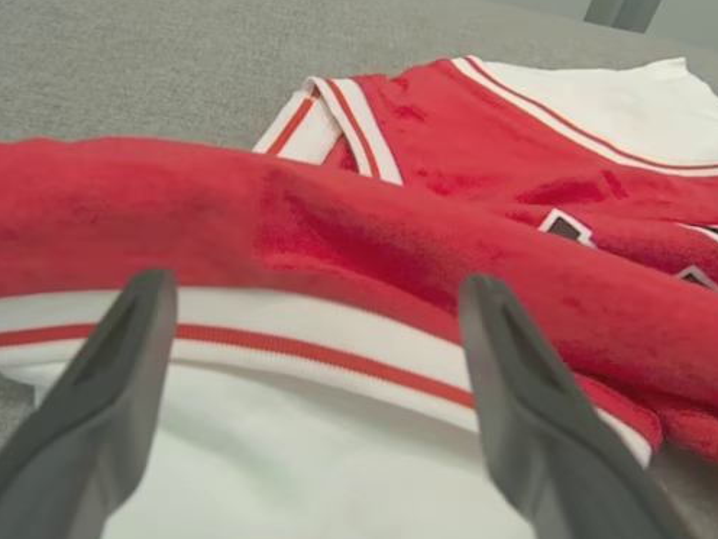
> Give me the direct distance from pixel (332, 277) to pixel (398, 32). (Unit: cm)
21.5
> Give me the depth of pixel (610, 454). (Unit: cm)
7.7
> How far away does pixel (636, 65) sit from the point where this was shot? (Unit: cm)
36.6
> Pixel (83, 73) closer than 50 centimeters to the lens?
Yes
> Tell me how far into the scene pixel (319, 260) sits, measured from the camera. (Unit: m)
0.162
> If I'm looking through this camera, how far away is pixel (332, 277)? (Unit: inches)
6.3
